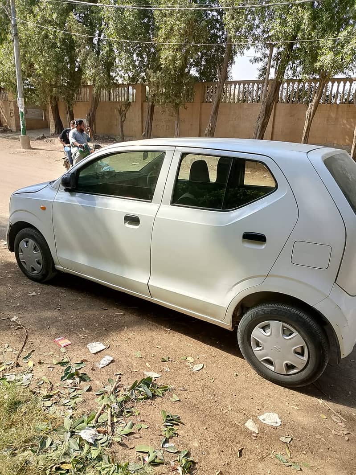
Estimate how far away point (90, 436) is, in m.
2.463
